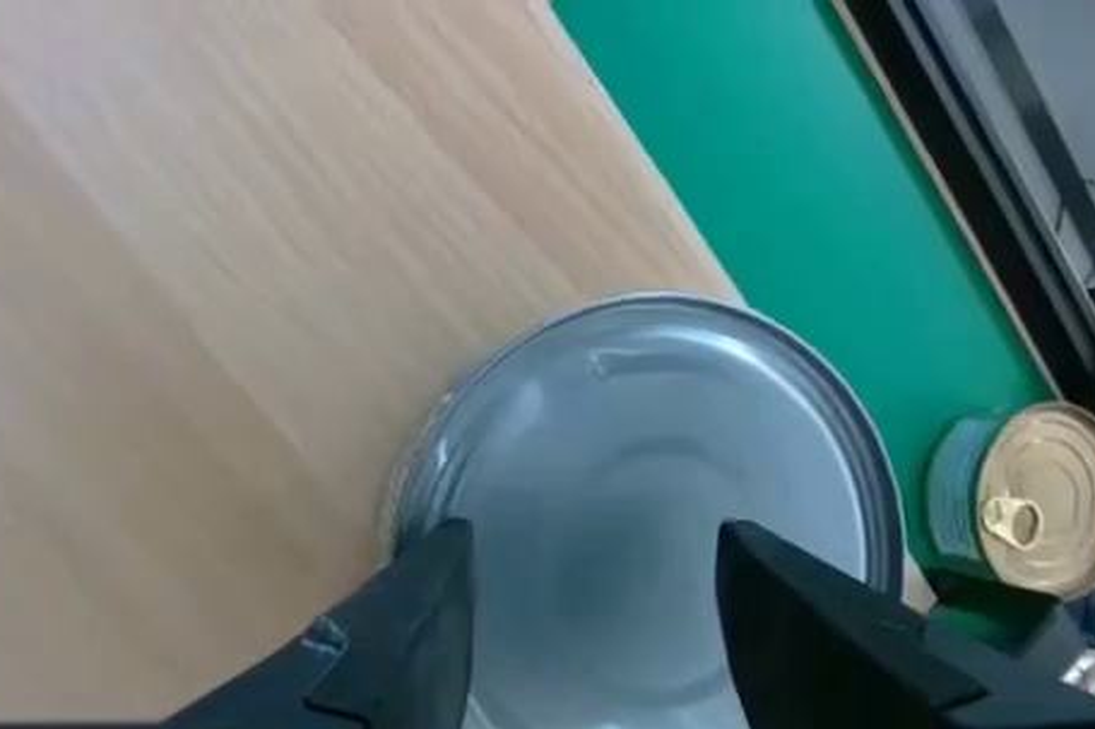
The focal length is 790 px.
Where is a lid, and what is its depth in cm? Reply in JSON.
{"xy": [1055, 489], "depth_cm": 34.7}
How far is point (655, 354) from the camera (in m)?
0.12
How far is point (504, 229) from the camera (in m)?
0.15
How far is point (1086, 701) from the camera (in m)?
0.06
